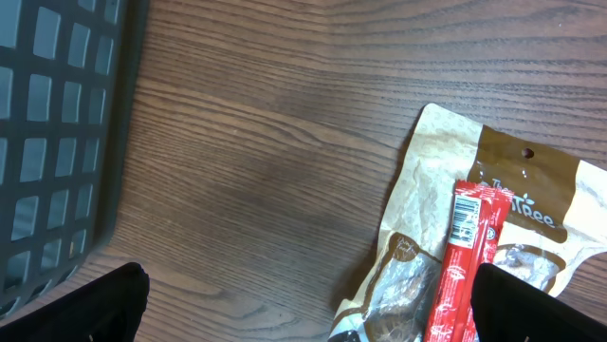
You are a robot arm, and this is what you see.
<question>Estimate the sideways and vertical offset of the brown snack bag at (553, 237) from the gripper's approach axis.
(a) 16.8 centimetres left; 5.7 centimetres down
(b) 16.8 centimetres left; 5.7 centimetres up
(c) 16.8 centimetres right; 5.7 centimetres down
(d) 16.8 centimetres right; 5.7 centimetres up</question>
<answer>(c)</answer>
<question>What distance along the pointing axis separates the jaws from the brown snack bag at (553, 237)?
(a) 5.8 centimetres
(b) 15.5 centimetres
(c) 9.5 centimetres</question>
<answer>(c)</answer>
